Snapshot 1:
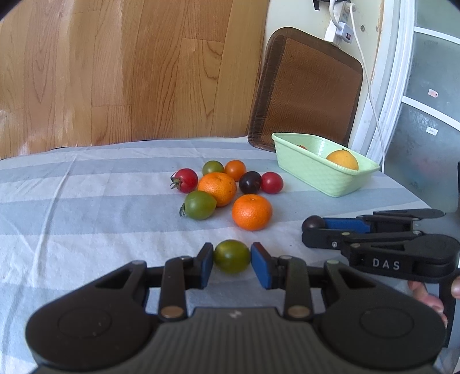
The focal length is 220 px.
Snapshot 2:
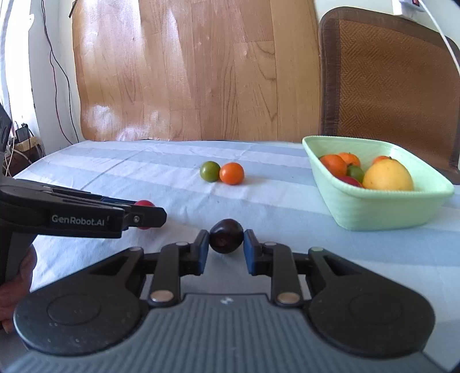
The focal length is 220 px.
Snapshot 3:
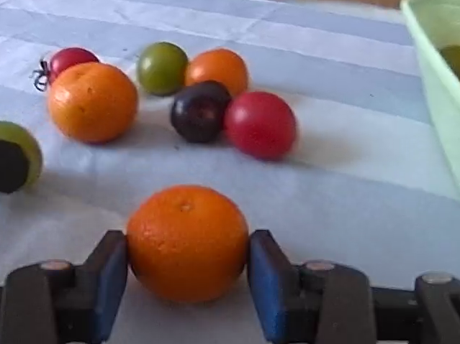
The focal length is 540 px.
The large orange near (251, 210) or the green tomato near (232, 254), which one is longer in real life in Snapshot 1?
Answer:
The large orange
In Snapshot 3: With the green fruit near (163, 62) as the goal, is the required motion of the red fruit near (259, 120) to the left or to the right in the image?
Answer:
Left
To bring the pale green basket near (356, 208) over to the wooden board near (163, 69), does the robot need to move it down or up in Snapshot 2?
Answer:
Up
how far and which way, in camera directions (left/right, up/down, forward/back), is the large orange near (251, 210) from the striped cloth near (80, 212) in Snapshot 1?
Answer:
Right: 17.5 cm, up: 0.3 cm and forward: 1.7 cm
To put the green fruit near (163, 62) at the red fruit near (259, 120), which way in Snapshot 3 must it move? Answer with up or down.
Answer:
Down
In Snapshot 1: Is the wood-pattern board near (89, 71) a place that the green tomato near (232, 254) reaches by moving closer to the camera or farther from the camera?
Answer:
Farther
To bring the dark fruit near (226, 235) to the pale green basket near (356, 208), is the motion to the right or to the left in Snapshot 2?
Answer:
Right
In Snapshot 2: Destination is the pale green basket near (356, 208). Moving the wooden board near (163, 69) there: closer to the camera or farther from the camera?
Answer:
Closer
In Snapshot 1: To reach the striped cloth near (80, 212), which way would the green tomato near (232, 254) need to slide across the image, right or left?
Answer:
Left
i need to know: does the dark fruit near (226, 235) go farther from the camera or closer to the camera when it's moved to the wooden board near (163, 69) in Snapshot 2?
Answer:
Farther
